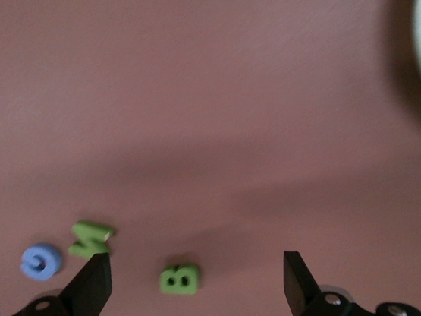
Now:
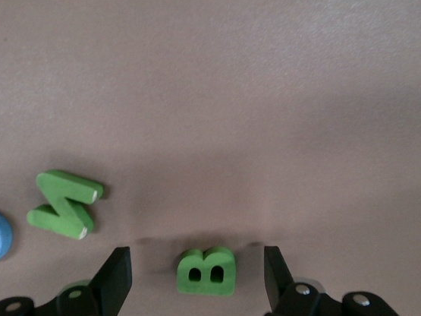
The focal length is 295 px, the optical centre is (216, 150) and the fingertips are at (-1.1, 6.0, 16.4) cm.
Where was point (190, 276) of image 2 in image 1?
[167, 283]
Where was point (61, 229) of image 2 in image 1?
[88, 256]
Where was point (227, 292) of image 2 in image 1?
[192, 292]
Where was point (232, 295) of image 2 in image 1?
[196, 293]
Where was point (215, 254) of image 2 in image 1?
[183, 269]
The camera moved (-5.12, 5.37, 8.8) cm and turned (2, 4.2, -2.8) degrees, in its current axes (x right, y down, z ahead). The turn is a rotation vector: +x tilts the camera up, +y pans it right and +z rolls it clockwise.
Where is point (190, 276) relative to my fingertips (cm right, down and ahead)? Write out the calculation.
Match in image 1: (167, 283)
Lens distortion: small
With the camera's turn undone = (167, 283) rotated by (-2, -4.2, 2.8) degrees = (136, 295)
Parallax in x = 136 - 190 = -54 px
Pixels from centre = 136 - 216 = -80 px
Depth = (focal length * move right - pixels from centre * move ahead) / parallax = (295 * (-5.12) - (-80) * 8.8) / (-54) = (-1510.4 - (-704)) / (-54) = -806.4 / (-54) = 14.9 cm
Right of the camera = (x - centre x) * depth / focal length = (190 - 216) * 14.9 / 295 = -1.3 cm
Down from the camera = (y - centre y) * depth / focal length = (276 - 150) * 14.9 / 295 = 6.4 cm
From the fingertips = (right, down, depth) - fingertips = (-1.3, 6.4, 14.9) - (-1.1, 6.0, 16.4) = (-0.2, 0.4, -1.5) cm
Is that point where the fingertips would close? yes
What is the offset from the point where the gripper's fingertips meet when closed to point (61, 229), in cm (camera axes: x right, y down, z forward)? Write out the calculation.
Match in image 1: (88, 256)
Lens distortion: small
With the camera's turn undone = (88, 256) rotated by (-2, -4.2, 2.8) degrees = (54, 265)
Parallax in y = 265 - 229 = 36 px
Pixels from centre = 265 - 150 = 115 px
Depth = (focal length * move down - pixels from centre * move ahead) / parallax = (295 * 5.37 - 115 * 8.8) / 36 = (1584.15 - 1012) / 36 = 572.15 / 36 = 15.9 cm
Right of the camera = (x - centre x) * depth / focal length = (61 - 216) * 15.9 / 295 = -8.4 cm
Down from the camera = (y - centre y) * depth / focal length = (229 - 150) * 15.9 / 295 = 4.3 cm
From the fingertips = (right, down, depth) - fingertips = (-8.4, 4.3, 15.9) - (-1.1, 6.0, 16.4) = (-7.3, -1.7, -0.5) cm
Is that point where the fingertips would close? no
